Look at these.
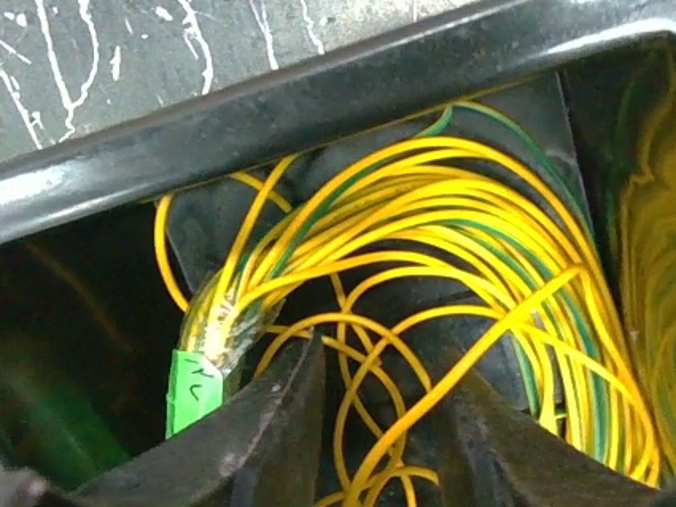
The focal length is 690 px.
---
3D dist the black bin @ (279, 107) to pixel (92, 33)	9.8 centimetres
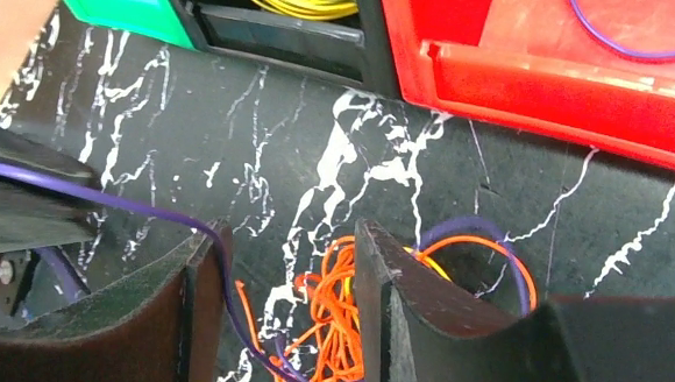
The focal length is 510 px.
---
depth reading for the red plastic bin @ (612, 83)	13.7 centimetres
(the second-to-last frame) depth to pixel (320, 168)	15.5 centimetres
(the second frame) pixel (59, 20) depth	38.7 centimetres
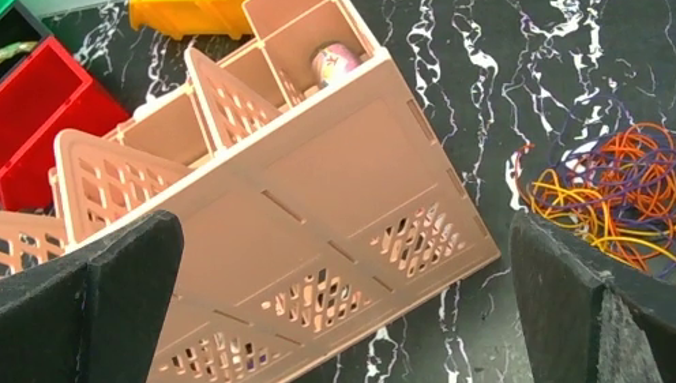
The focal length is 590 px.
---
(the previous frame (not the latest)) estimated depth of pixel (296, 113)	25.3 centimetres
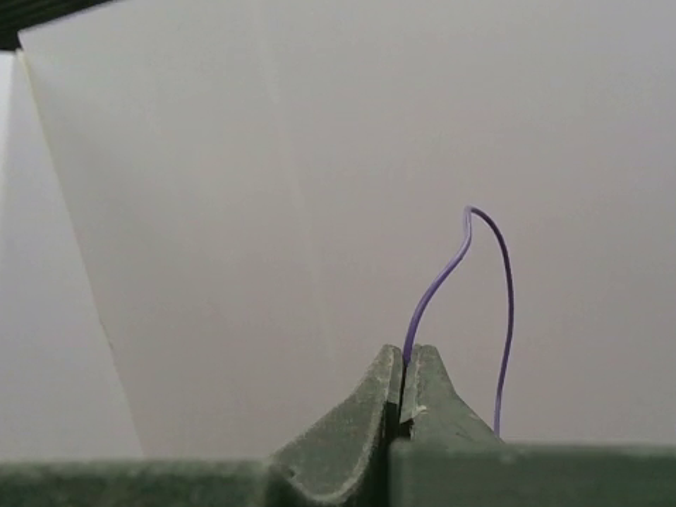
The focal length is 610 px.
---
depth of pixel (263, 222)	82.4 centimetres
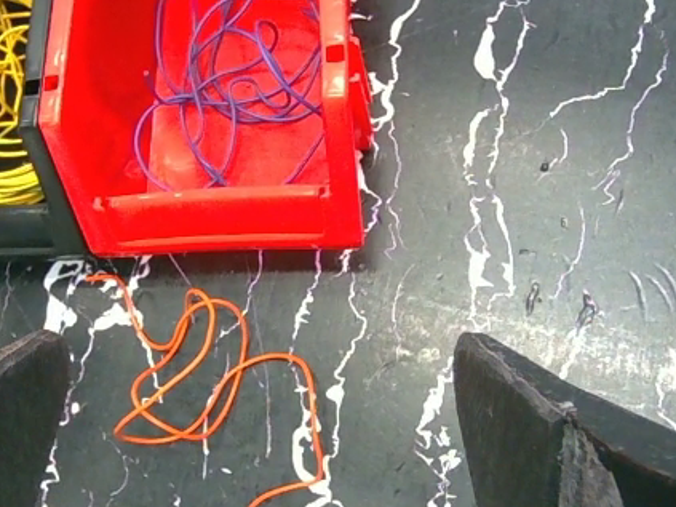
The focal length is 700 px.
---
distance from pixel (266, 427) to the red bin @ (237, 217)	9.1 centimetres
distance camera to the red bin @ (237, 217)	28.0 centimetres
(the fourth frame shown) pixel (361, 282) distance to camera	77.6 centimetres
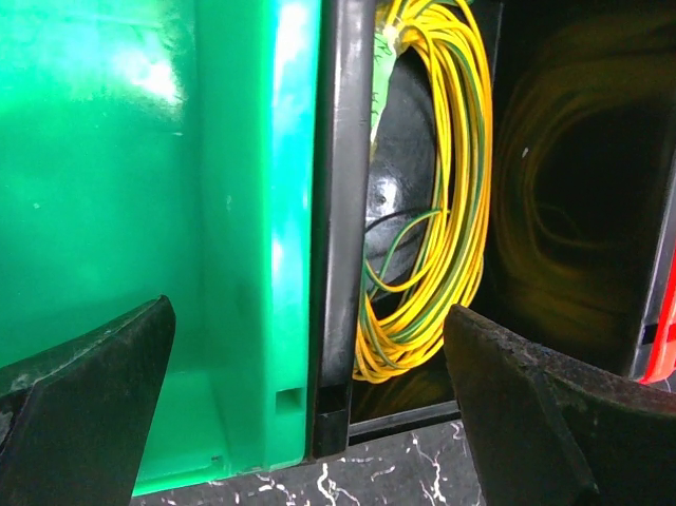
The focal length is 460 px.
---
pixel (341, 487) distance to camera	21.5 centimetres
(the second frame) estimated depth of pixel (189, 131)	29.8 centimetres
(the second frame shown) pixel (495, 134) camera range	19.9 centimetres
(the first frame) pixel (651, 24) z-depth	7.3 centimetres
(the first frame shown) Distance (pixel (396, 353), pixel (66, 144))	9.6 centimetres
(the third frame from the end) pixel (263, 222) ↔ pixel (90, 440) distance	43.4 centimetres
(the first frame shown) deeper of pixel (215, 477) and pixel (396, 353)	Pixel (396, 353)
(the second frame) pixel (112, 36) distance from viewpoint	34.5 centimetres
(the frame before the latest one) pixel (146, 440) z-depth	29.6 centimetres
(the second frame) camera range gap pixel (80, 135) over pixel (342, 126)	12.6 centimetres
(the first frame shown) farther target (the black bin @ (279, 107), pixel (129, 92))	Pixel (129, 92)
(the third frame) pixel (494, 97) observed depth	52.5 centimetres
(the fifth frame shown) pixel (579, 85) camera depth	31.0 centimetres
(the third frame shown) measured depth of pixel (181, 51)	72.1 centimetres
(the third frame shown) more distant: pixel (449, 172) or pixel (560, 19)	Pixel (560, 19)
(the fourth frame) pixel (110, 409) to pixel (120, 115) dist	43.9 centimetres
